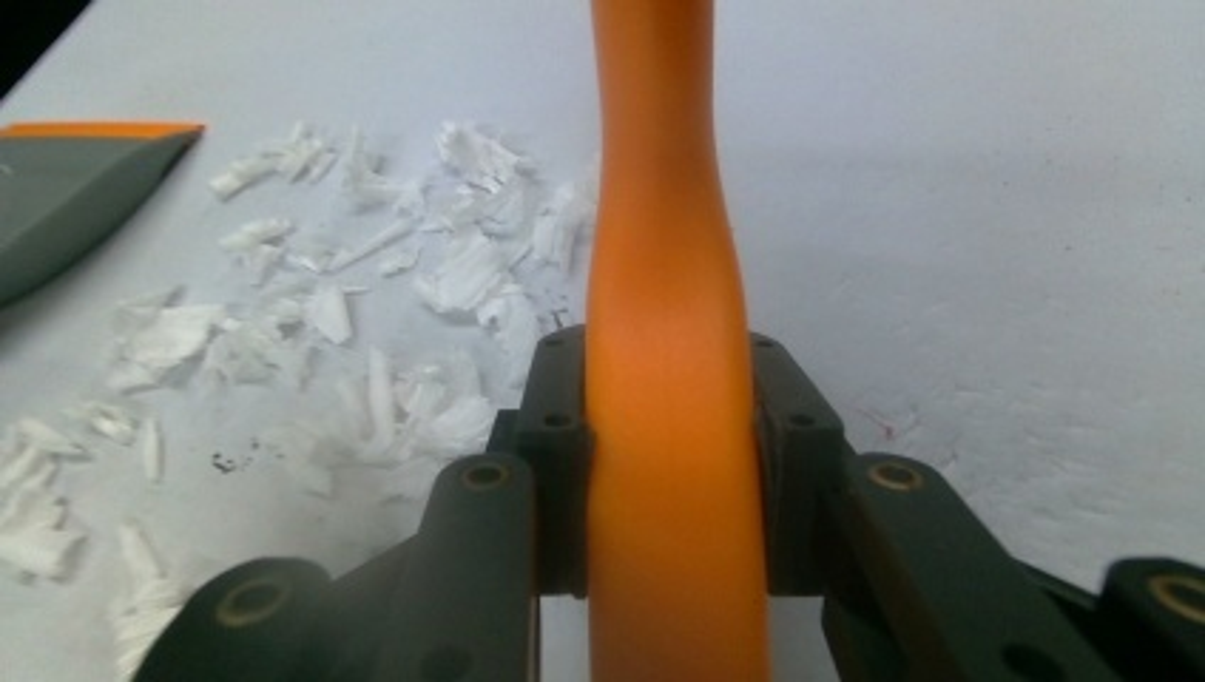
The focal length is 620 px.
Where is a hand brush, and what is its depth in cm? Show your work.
Pixel: (669, 353)
Endpoints: (588, 343), (750, 338)
Size in pixels = √((750 - 588)² + (343 - 338)²) = 162 px
Real size ≈ 2.3 cm
Distance = focal length · real size / size in pixels = 620 · 2.3 / 162 = 8.8 cm
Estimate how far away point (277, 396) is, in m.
0.22
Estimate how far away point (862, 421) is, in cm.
16.1
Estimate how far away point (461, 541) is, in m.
0.06
